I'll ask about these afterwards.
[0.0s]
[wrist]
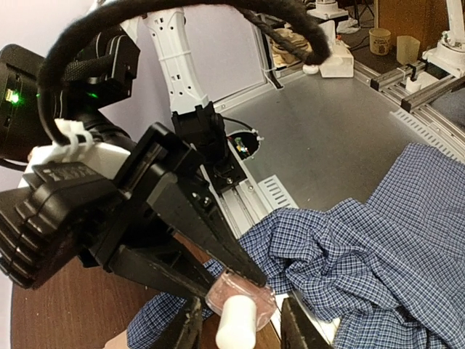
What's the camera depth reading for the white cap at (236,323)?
87 millimetres
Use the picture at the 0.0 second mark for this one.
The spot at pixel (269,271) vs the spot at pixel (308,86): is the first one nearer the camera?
Yes
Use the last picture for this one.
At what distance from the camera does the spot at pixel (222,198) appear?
481 millimetres
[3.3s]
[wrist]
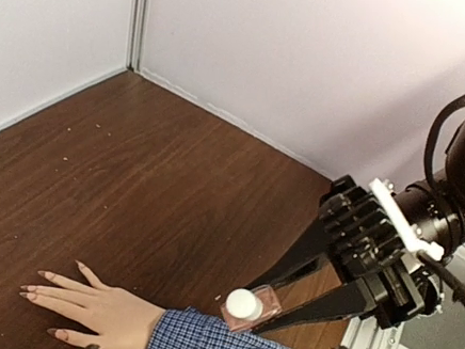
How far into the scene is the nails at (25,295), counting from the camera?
364 millimetres
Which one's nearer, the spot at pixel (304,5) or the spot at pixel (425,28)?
The spot at pixel (425,28)
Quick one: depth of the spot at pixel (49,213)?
500 millimetres
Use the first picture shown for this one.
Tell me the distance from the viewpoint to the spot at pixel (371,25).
2579 millimetres
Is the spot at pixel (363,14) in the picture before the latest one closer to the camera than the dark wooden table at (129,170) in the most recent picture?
No
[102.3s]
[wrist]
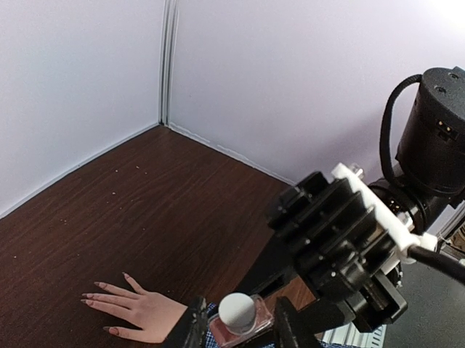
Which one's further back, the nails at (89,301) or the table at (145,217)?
The table
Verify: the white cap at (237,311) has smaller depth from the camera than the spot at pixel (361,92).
Yes
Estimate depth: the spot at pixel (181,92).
780 millimetres
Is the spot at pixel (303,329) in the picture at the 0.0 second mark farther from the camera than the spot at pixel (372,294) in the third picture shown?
No
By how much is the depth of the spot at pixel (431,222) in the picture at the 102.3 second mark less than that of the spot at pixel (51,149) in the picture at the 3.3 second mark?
461 millimetres
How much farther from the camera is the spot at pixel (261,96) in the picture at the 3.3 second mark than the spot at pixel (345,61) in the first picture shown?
186 millimetres
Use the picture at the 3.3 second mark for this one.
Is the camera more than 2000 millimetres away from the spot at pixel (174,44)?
No
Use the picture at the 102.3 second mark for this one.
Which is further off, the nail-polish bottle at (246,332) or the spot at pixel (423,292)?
The spot at pixel (423,292)
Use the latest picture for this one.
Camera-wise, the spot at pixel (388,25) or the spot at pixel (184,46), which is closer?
The spot at pixel (388,25)
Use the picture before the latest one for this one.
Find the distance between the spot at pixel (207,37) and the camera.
769 millimetres
